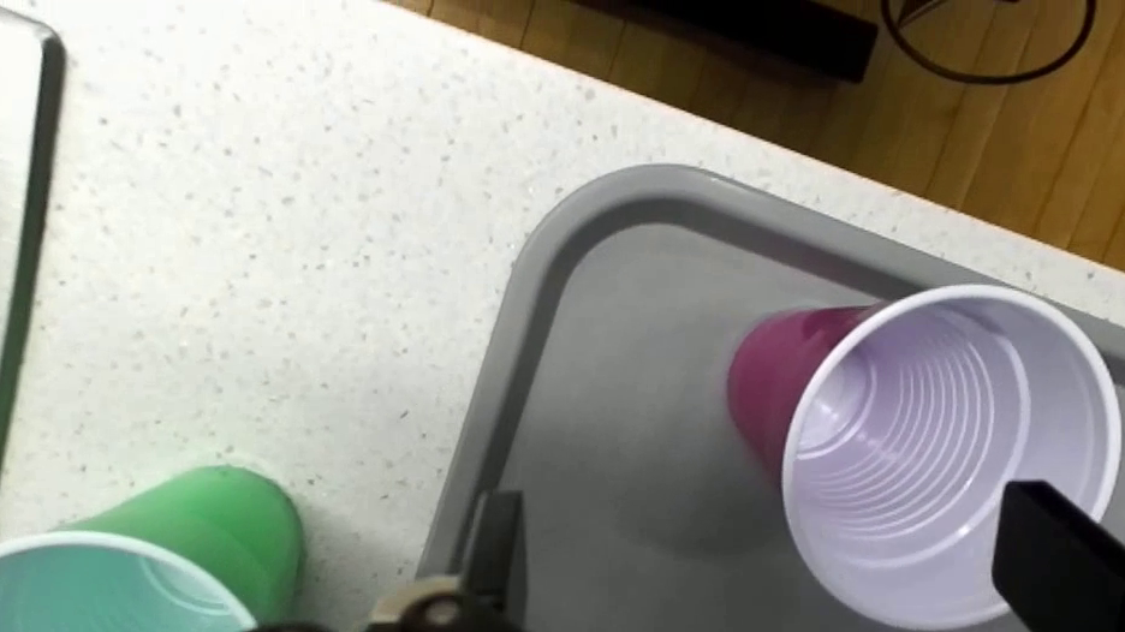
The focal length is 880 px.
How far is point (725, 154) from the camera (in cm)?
32.2
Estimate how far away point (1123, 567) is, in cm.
12.7
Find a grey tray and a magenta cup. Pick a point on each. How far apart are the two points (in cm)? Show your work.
Grey tray: at (671, 584), depth ≈ 35.7 cm
Magenta cup: at (911, 400), depth ≈ 31.6 cm
Offset in the image plane ≈ 11.1 cm
Depth offset = 35.7 − 31.6 = 4.1 cm
Total distance = √(offset in the image plane² + depth offset²) = √(11.1² + 4.1²) = 11.8 cm
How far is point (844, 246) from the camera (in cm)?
31.8
